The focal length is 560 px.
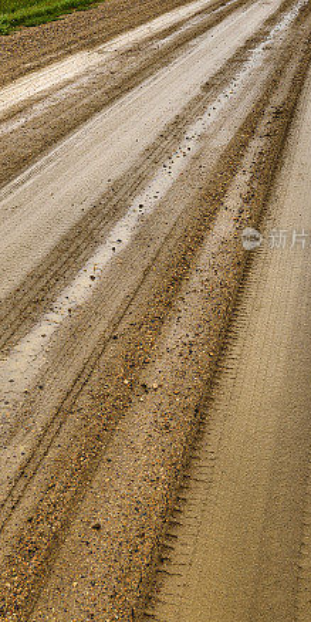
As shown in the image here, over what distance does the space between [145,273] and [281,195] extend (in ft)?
5.69

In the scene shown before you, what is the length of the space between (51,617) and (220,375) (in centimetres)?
148

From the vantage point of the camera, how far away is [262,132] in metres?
6.18

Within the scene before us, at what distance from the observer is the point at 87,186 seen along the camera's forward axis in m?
5.20

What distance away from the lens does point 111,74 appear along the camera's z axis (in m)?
8.23

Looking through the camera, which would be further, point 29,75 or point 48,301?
point 29,75

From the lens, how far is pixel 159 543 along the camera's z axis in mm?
2497

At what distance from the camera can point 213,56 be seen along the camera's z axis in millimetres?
8931

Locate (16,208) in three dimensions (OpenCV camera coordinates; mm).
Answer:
(-1227, -912, 4852)

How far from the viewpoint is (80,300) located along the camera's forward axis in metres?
3.82

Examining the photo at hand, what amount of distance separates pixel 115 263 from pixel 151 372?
118 cm

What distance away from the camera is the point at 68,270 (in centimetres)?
411

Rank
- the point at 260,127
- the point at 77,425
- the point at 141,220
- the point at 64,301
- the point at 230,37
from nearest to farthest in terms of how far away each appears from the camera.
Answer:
the point at 77,425
the point at 64,301
the point at 141,220
the point at 260,127
the point at 230,37

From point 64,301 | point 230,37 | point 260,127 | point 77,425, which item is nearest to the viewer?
point 77,425

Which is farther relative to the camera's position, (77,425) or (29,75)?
(29,75)

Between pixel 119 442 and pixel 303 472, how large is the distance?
0.88 m

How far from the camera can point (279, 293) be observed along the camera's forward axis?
12.8 feet

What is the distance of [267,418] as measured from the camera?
120 inches

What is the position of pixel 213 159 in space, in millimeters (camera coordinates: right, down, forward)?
(595, -1550, 5628)

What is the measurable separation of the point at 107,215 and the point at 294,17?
975 cm

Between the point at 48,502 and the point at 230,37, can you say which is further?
the point at 230,37

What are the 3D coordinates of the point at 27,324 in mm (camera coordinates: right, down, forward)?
(-820, 77, 3622)

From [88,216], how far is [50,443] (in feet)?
7.79
